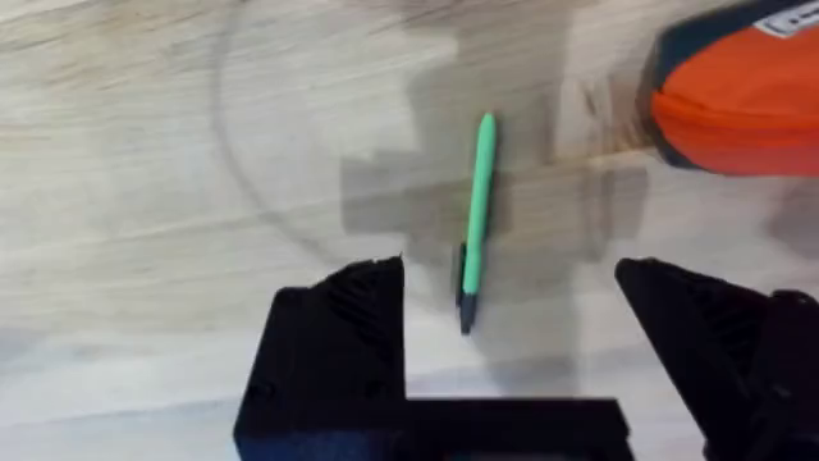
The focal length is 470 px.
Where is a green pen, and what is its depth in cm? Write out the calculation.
Location: (476, 219)
Opposite edges: (461, 330), (491, 113)
Size in pixels = sqrt((491 - 461)^2 + (330 - 113)^2) = 219 px
Actual size: about 14.4 cm
Depth = focal length * actual size / size in pixels = 470 * 14.4 / 219 = 30.9 cm
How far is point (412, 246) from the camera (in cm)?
30.7
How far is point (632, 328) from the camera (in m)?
0.321
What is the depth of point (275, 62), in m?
0.269
